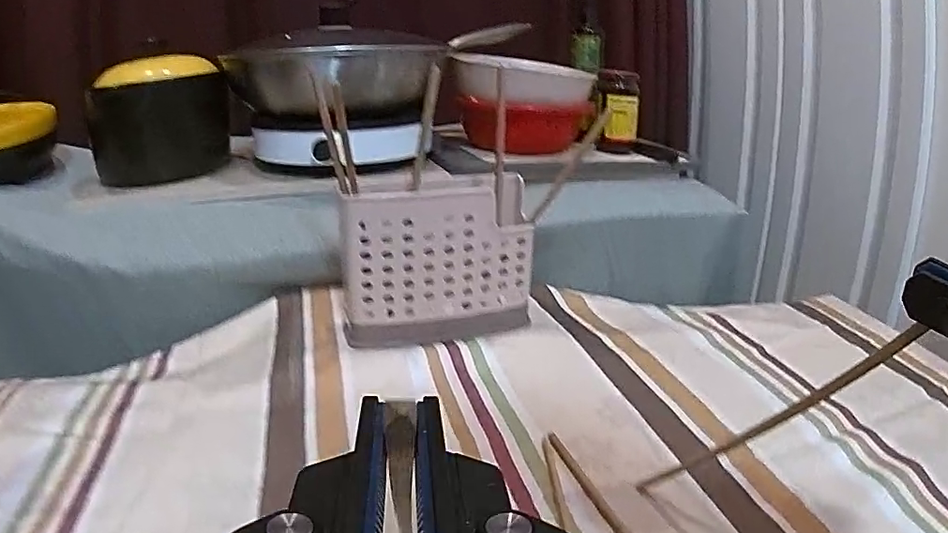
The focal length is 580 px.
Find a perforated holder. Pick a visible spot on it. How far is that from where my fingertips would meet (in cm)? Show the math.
Where the fingertips would meet: pixel (401, 423), depth: about 13.1 cm
Perforated holder: pixel (434, 270), depth: about 53.0 cm
Ahead = object depth - fingertip depth = 53.0 - 13.1 = 39.9 cm
Right of the fingertips: about 3.0 cm
Down from the fingertips: about -3.7 cm
Straight-line distance = sqrt(ahead^2 + right^2 + down^2) = sqrt(39.9^2 + 3.0^2 + (-3.7)^2) = 40.2 cm
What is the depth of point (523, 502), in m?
0.341
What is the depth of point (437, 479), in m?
0.095
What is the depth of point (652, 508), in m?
0.324
